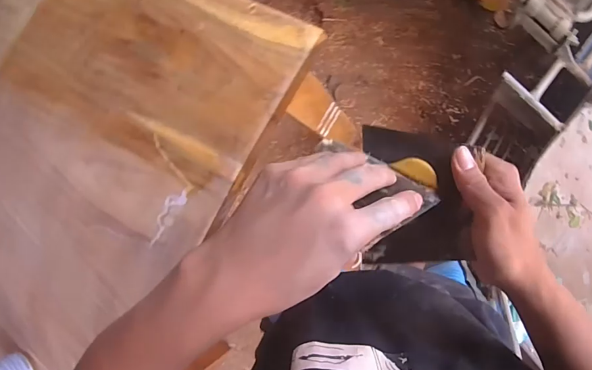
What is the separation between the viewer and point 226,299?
0.717 feet

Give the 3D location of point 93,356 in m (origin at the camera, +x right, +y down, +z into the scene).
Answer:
(-0.146, 0.118, 0.244)

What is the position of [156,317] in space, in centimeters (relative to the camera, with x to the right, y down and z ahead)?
(-8.9, 8.2, 23.6)

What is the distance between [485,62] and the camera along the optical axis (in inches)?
44.54

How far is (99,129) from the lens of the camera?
1.988 ft

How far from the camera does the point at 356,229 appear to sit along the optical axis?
215 millimetres

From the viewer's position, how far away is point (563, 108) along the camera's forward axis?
3.874ft

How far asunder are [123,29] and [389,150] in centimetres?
51.9

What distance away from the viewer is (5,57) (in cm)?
69.6

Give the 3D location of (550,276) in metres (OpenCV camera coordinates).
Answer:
(0.185, 0.062, 0.247)

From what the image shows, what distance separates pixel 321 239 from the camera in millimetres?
213

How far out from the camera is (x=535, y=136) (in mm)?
977

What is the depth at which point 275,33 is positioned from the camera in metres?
0.529
